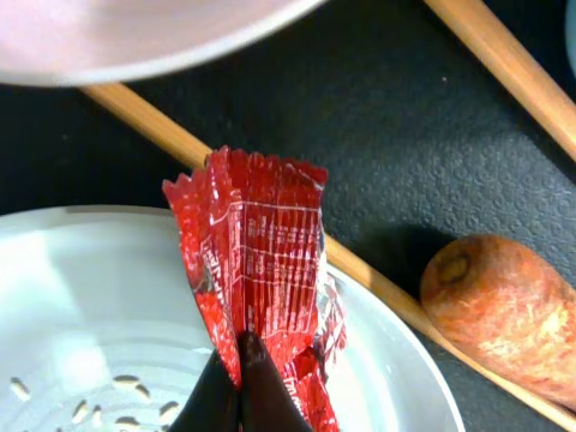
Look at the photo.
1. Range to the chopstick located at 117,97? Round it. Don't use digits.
ten centimetres
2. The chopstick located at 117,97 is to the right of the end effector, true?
nope
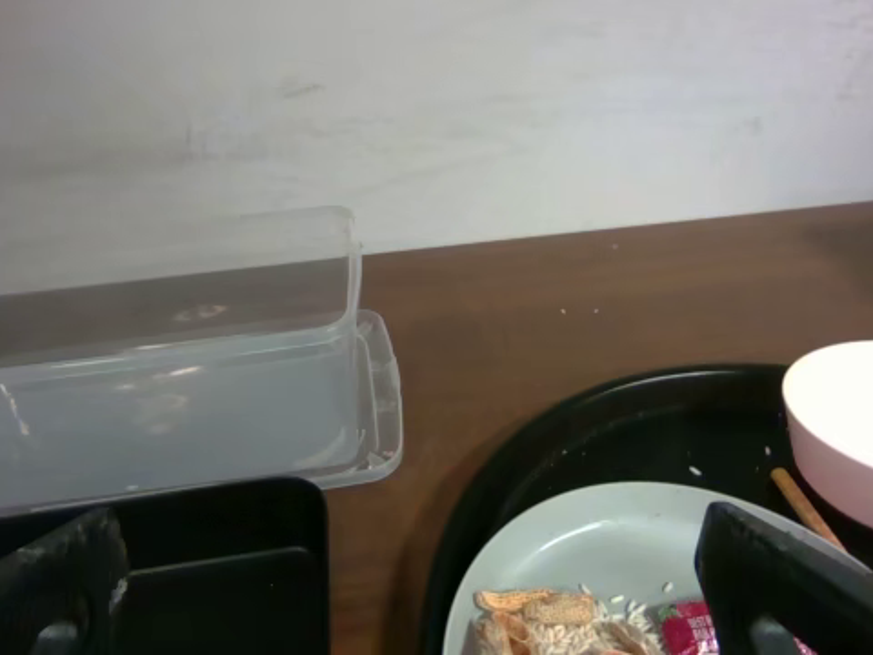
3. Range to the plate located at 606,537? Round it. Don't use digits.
twenty-nine centimetres
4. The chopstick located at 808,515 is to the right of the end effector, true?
yep
